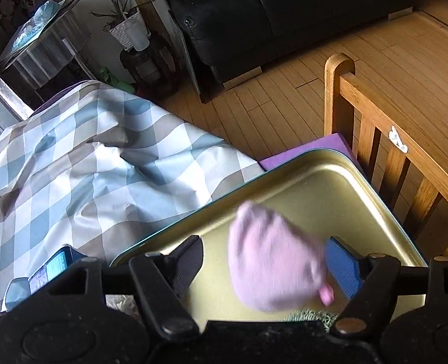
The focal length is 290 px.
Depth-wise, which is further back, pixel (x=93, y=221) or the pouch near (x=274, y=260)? That's pixel (x=93, y=221).
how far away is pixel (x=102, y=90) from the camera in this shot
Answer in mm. Close to 655 millimetres.
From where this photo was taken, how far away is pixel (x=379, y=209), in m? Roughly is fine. Roughly 0.24 metres from the viewpoint.
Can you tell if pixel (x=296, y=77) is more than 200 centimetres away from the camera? No.
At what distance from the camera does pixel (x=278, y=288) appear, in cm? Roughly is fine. About 19 centimetres.
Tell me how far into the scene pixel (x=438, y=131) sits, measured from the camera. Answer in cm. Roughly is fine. Roughly 67 centimetres.
